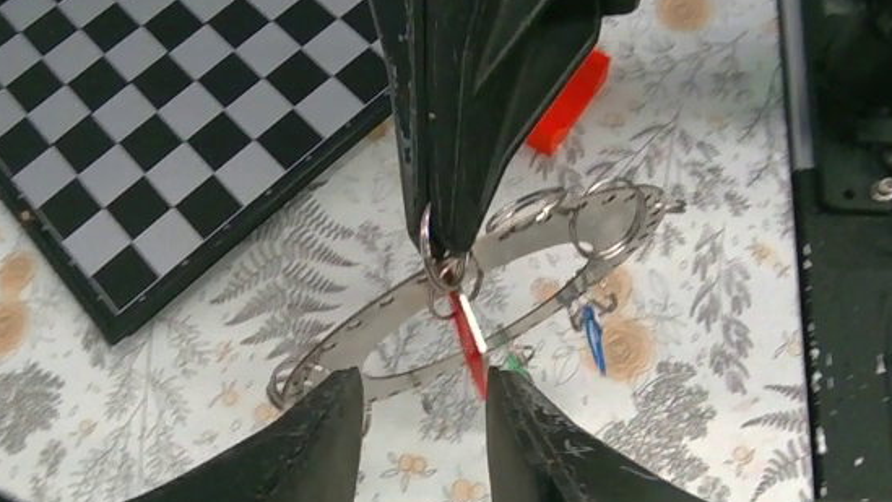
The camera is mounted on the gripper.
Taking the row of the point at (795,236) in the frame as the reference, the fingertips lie below it.
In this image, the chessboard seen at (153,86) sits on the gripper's left.
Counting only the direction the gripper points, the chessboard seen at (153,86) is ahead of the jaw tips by 36.1 centimeters.
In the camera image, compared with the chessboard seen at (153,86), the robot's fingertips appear lower.
